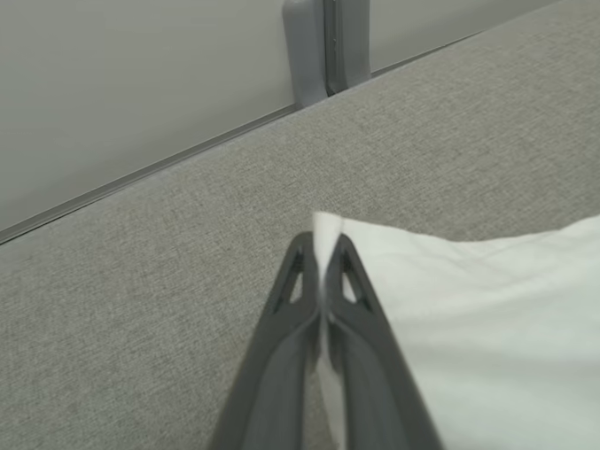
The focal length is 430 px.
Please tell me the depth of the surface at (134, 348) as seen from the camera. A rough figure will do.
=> ~0.17m
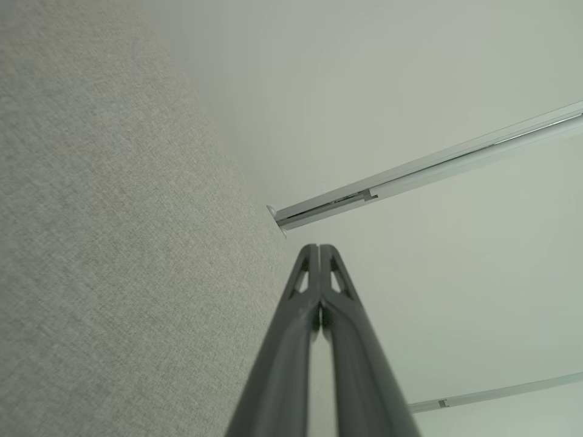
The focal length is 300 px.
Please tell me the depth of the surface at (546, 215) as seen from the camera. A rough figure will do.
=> ~0.69m
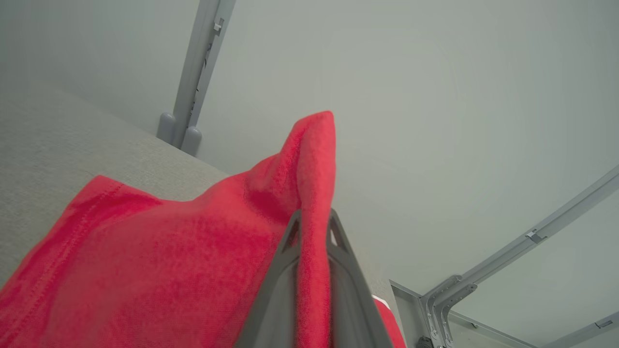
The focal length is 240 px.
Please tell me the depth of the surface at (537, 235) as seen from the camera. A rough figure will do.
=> ~0.67m
